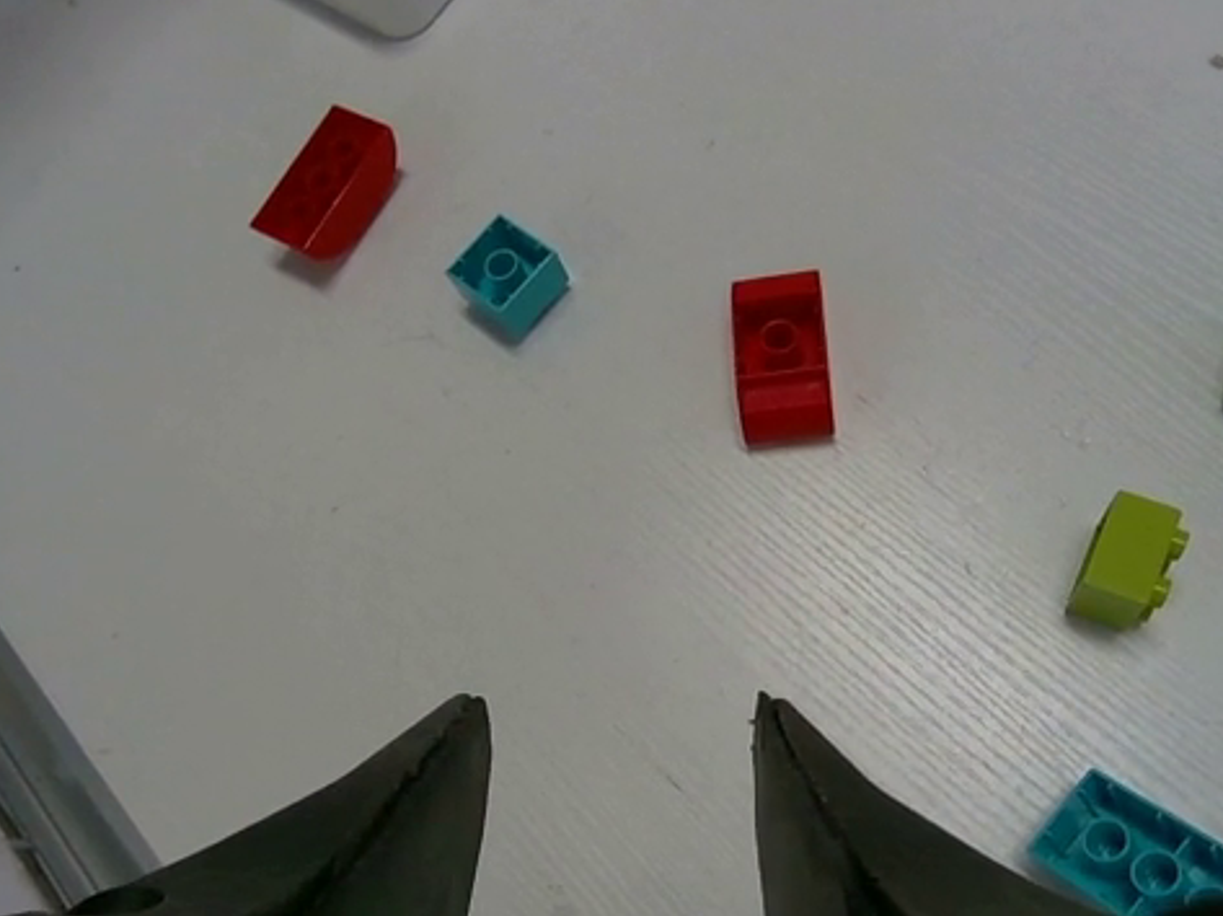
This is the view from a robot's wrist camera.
Give your best guess for how wide the yellow-green lego near (1123, 583) is.
Answer: About 0.025 m.
how big is the yellow-green lego near (1123, 583) lengthwise
Answer: About 0.039 m.
Estimate the camera's range to the yellow-green lego near (1123, 583).
Answer: About 0.294 m.
